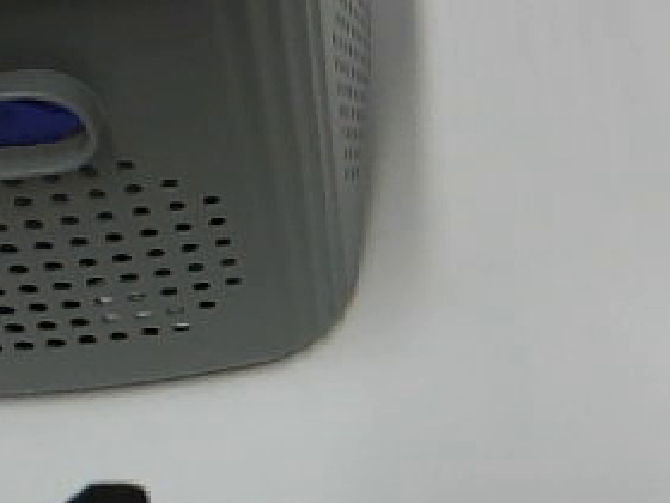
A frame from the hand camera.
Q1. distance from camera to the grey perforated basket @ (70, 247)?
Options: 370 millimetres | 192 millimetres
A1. 370 millimetres

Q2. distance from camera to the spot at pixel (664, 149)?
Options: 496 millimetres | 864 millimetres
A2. 496 millimetres

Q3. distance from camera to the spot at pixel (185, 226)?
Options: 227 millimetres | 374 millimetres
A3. 374 millimetres

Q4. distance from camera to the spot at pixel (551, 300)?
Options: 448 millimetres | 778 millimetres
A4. 448 millimetres

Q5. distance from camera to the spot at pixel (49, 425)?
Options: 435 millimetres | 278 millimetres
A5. 435 millimetres

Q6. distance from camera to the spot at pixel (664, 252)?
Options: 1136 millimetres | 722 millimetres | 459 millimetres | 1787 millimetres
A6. 459 millimetres

